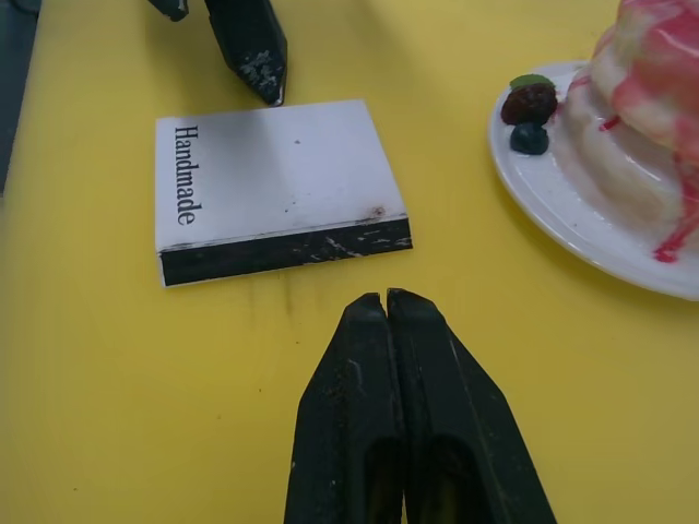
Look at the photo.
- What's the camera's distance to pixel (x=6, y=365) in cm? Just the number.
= 11.8
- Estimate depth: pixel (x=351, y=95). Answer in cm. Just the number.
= 18.7
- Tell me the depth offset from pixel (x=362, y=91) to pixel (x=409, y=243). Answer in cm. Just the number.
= -4.1
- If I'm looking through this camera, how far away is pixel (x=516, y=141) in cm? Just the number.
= 16.0
